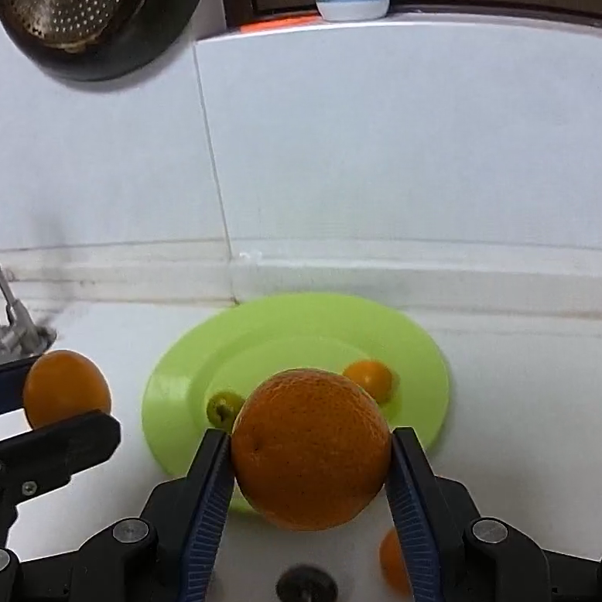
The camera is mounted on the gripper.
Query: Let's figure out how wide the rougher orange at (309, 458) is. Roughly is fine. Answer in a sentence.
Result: In reality, the rougher orange at (309, 458) is 4 cm wide.
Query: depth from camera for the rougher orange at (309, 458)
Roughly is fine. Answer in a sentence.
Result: In this image, the depth of the rougher orange at (309, 458) is roughly 10 cm.
